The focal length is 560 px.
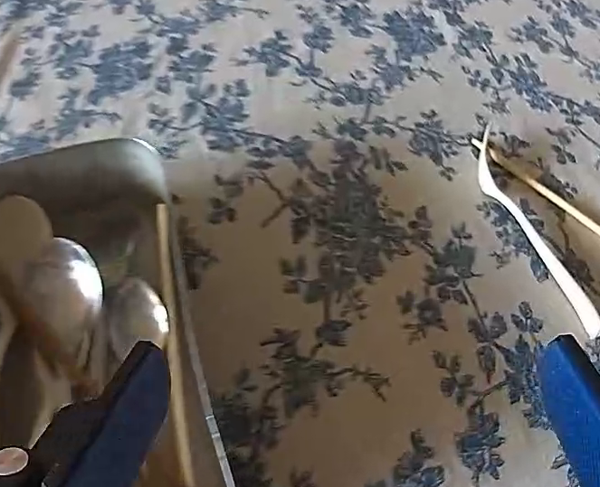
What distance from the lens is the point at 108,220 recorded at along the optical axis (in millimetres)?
302

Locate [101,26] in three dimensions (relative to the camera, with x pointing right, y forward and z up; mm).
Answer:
(-168, 417, 175)

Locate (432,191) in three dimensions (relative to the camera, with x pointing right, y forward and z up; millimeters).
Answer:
(79, 328, 31)

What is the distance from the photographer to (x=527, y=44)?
16.56 inches

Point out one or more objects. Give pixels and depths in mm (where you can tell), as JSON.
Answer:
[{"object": "wooden stick", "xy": [177, 353]}, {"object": "white spoon", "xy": [530, 245], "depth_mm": 307}, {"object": "tablecloth", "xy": [358, 19], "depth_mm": 426}, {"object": "metal tray", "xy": [214, 453]}]

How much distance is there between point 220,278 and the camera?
0.958 feet

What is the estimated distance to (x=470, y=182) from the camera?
33.3 centimetres

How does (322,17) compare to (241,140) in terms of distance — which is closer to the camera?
(241,140)

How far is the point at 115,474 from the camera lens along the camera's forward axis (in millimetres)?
92

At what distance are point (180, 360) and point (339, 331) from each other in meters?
0.080

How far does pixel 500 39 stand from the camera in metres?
0.423

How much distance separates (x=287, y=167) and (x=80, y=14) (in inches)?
10.05

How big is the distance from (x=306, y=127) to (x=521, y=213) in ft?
0.480

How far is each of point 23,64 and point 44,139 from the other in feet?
0.322

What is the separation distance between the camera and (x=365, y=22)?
42.5cm

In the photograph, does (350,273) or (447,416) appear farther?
(350,273)

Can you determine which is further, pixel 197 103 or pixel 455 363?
pixel 197 103

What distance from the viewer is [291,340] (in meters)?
0.274
